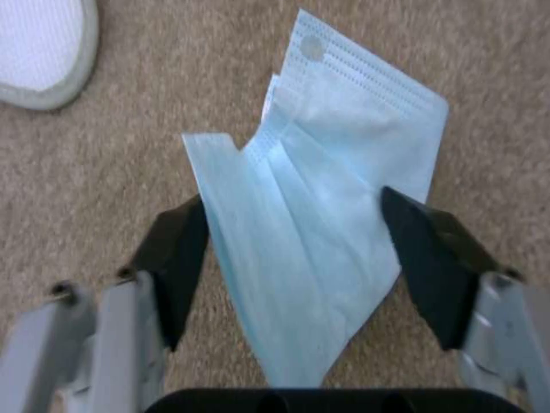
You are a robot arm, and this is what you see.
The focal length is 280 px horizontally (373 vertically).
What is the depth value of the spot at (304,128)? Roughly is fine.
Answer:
I'd say 6 inches.
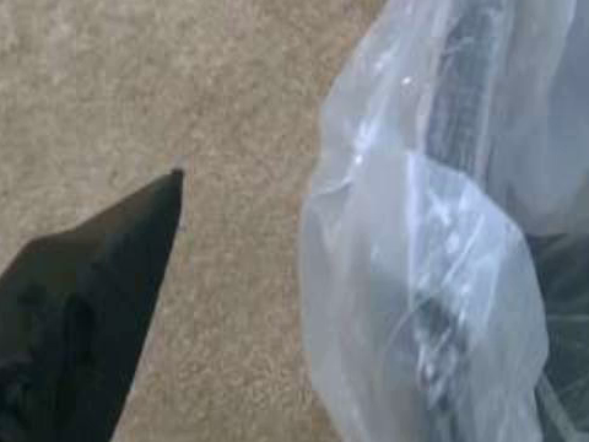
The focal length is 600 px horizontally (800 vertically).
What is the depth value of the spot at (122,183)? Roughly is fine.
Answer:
I'd say 14 inches.
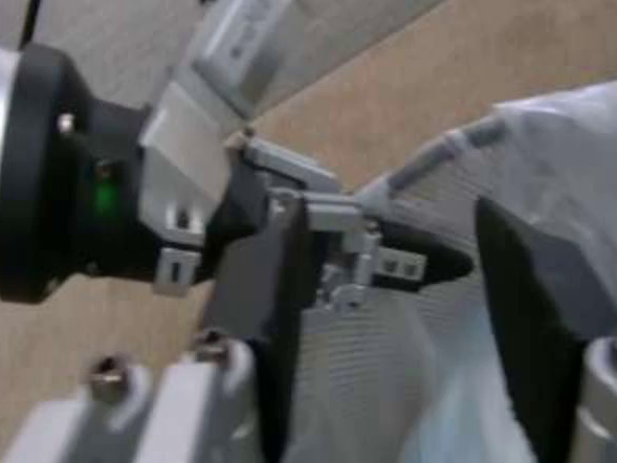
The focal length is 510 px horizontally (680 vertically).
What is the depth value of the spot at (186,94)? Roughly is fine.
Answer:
I'd say 6 inches.
